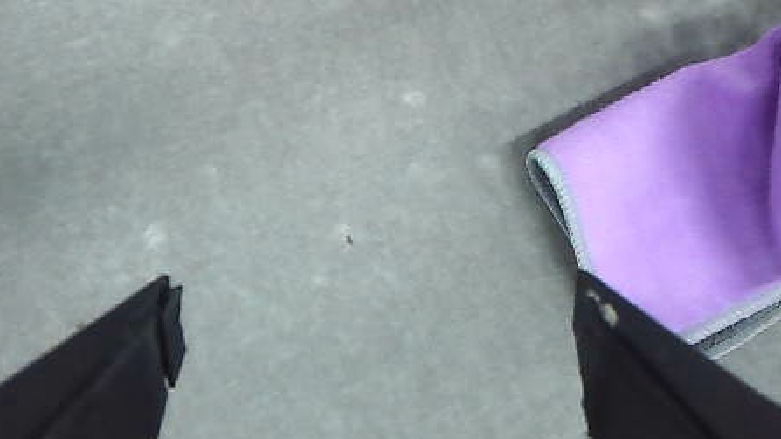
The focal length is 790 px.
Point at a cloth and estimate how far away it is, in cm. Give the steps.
Position in the image: (696, 191)
Endpoints: (707, 62), (765, 324)
Apparent span = sqrt((765 - 707)^2 + (324 - 62)^2) = 268 px
Physical span ≈ 11.8 cm
Depth = focal length * physical span / apparent span = 790 * 11.8 / 268 = 34.8 cm
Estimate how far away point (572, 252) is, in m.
0.359
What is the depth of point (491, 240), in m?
0.354
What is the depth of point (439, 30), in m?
0.373
